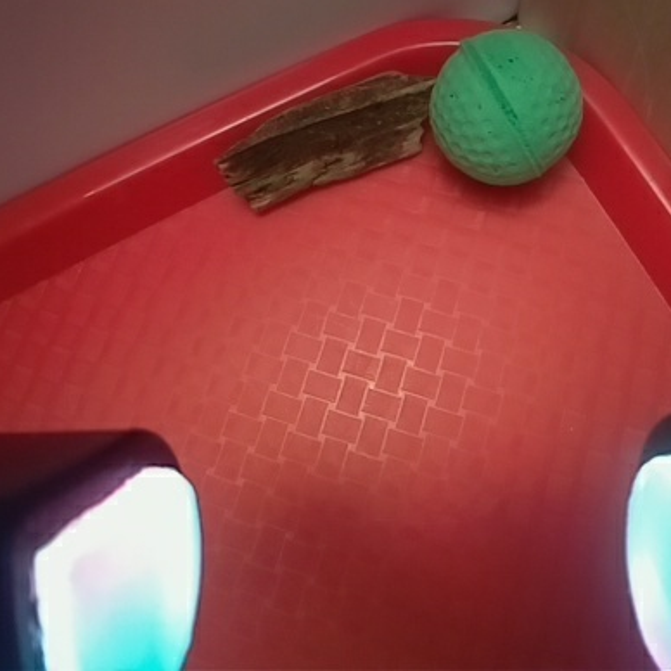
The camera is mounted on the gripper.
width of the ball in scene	3.9 centimeters
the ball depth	13.8 centimeters
